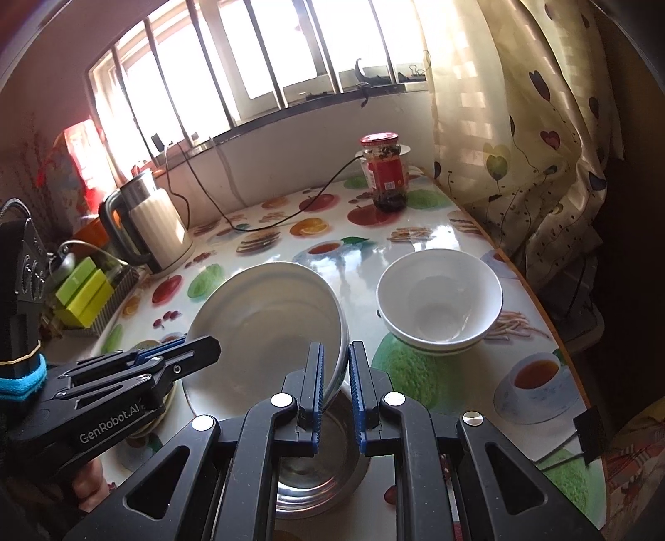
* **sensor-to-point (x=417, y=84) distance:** 459 mm.
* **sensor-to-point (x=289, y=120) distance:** 524 mm.
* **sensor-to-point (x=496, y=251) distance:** 292 mm.
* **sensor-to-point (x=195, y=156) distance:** 565 mm.
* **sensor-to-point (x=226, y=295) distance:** 165 mm.
